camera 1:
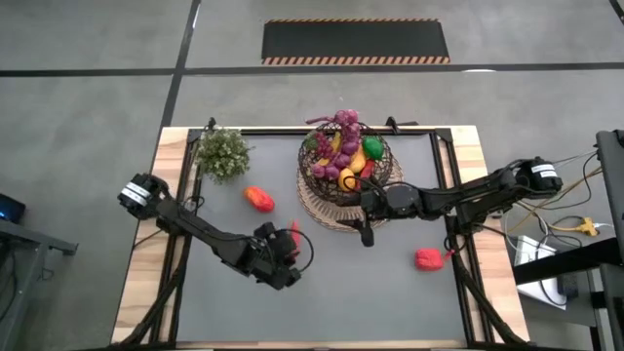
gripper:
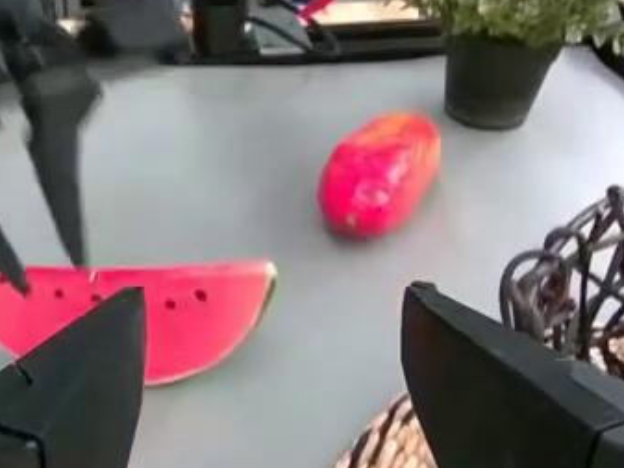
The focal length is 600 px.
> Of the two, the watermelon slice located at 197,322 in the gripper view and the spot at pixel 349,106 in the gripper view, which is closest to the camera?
The watermelon slice located at 197,322 in the gripper view is closest.
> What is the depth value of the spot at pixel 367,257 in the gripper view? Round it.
Approximately 38 cm.
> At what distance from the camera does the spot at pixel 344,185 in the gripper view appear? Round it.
The camera is 36 cm from the spot at pixel 344,185 in the gripper view.
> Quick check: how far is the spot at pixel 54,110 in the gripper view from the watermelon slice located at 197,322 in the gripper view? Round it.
About 11 cm, straight-line.
